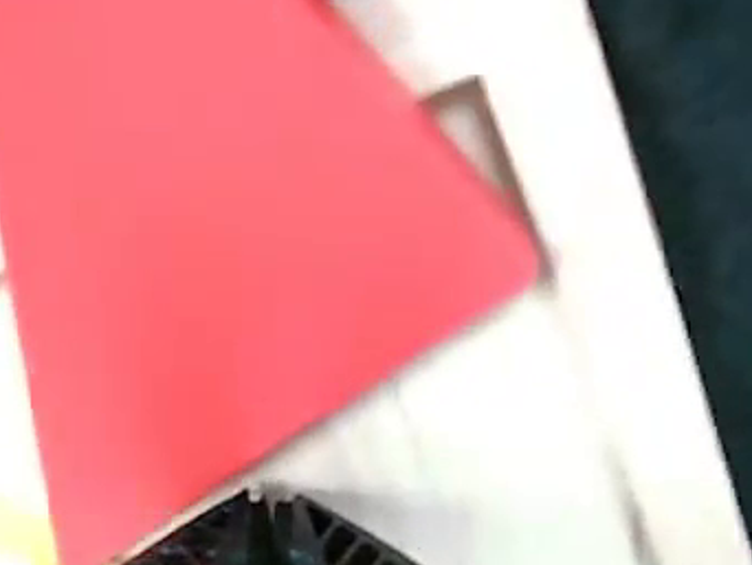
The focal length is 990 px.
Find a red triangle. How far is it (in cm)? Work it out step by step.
Location: (242, 227)
Edges: (2, 230), (447, 145)
Span in the image = √((447 − 2)² + (230 − 145)²) = 453 px
Actual span ≈ 4.8 cm
Depth = focal length × actual span ÷ span in the image = 990 × 4.8 ÷ 453 = 10.5 cm
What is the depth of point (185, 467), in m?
0.12
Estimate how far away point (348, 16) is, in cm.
9.6
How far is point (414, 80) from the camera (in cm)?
9.8
